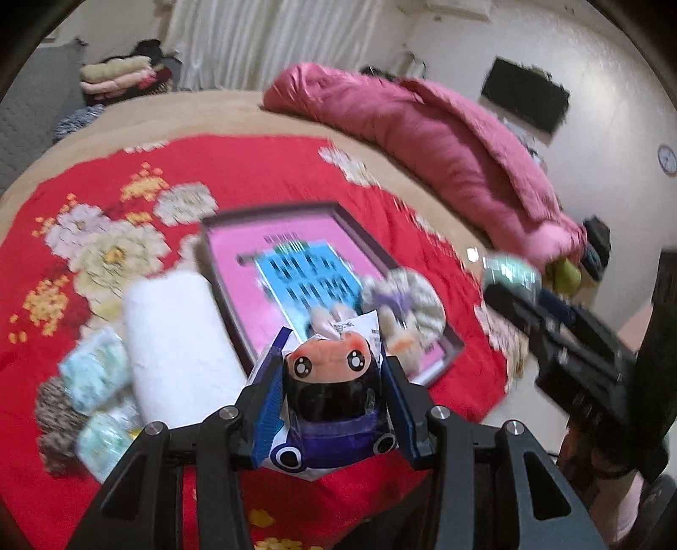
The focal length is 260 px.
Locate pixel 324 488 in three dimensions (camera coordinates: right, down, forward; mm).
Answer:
(-10, 161, 175)

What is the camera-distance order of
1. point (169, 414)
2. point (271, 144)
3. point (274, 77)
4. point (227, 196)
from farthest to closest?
point (274, 77)
point (271, 144)
point (227, 196)
point (169, 414)

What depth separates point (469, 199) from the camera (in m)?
0.574

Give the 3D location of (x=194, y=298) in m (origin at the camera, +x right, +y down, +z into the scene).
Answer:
(-0.110, 0.002, 0.180)

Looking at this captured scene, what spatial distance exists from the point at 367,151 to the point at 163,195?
0.664 metres

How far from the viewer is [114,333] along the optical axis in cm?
16.3

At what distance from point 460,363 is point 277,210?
33.1 cm

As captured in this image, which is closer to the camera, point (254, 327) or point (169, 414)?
point (169, 414)

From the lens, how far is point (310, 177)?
511 mm

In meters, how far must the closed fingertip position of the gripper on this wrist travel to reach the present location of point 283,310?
0.158

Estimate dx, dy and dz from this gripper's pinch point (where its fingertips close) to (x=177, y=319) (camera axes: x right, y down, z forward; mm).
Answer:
(-113, -18, 30)

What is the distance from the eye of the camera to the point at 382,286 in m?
0.272

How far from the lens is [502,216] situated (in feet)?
1.650

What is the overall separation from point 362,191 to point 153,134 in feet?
2.108

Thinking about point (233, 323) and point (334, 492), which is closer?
point (334, 492)

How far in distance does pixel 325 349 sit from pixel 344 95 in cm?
107.2

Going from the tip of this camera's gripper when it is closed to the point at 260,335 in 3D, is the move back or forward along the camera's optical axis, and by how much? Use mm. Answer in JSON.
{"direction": "forward", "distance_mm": 119}

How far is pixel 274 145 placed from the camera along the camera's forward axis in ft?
1.853

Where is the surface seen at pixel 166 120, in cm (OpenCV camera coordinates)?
(-59.6, -61.9, 61.0)

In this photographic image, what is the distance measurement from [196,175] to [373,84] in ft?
2.994

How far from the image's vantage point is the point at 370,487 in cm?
18.4

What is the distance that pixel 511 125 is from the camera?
1.511 m

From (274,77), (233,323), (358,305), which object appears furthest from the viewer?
(274,77)

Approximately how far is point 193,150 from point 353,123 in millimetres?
615

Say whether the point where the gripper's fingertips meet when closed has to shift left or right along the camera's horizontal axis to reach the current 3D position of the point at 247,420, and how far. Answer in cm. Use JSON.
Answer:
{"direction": "left", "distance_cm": 2.7}

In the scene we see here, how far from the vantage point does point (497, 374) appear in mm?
325

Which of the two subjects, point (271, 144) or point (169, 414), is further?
point (271, 144)
